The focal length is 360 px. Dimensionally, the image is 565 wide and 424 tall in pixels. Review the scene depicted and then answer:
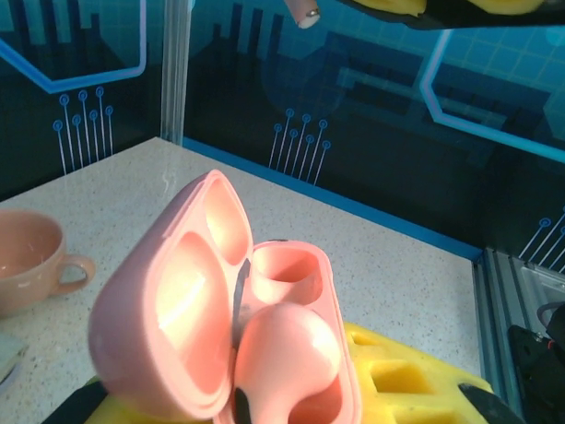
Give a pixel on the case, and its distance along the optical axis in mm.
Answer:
[174, 323], 51 mm

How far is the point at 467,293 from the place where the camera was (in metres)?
0.574

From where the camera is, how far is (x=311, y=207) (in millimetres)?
693

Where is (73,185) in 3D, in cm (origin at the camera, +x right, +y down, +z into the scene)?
(-35.2, -4.4, 59.7)

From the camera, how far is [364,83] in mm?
659

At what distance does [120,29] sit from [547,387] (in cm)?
81.9

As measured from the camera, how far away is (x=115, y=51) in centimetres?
63.2

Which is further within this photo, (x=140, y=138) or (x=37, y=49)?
(x=140, y=138)

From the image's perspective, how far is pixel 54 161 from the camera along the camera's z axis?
59.9 cm

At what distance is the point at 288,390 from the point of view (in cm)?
4.8

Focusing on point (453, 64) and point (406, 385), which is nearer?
point (406, 385)

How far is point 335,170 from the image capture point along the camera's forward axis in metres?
0.757

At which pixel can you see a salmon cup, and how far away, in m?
(22,263), 0.419 m

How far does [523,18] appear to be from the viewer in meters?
0.107

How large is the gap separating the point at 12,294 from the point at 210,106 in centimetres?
56.3

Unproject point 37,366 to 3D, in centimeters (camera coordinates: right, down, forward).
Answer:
(-23.9, 15.0, 34.4)

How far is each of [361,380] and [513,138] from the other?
0.685 m

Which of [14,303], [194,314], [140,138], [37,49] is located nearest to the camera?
[194,314]

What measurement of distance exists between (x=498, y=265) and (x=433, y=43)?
411 mm
